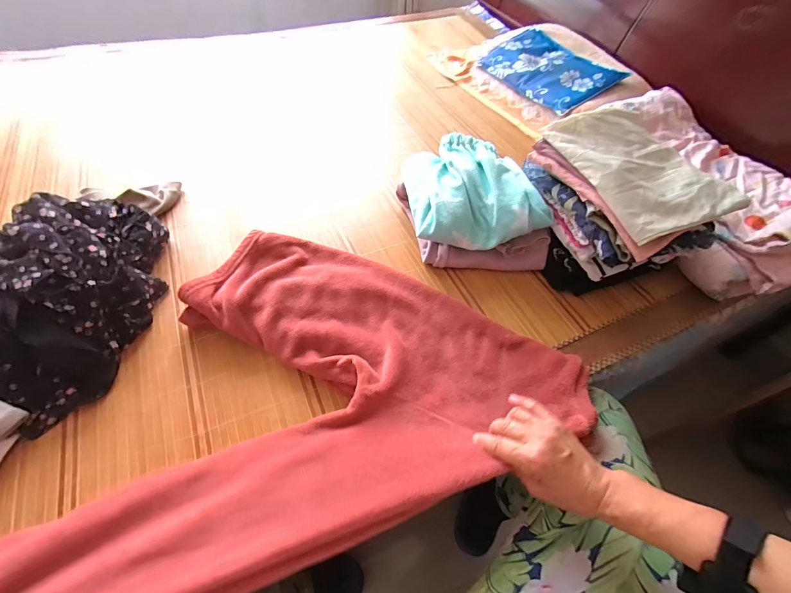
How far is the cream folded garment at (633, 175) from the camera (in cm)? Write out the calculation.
Endpoints: (542, 133), (748, 204)
Physical size ≈ 33.9 cm
Size in the image = sqrt((748 - 542)^2 + (204 - 133)^2) = 218 px
Focal length ≈ 370 px
Depth = focal length * physical size / size in the image = 370 * 33.9 / 218 = 57.5 cm
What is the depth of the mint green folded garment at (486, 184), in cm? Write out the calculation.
Endpoints: (409, 208), (550, 209)
Physical size ≈ 26.7 cm
Size in the image = sqrt((550 - 409)^2 + (209 - 208)^2) = 141 px
Depth = focal length * physical size / size in the image = 370 * 26.7 / 141 = 70.1 cm
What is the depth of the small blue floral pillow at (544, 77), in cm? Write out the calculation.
Endpoints: (477, 63), (629, 75)
Physical size ≈ 42.4 cm
Size in the image = sqrt((629 - 477)^2 + (75 - 63)^2) = 152 px
Depth = focal length * physical size / size in the image = 370 * 42.4 / 152 = 103.2 cm
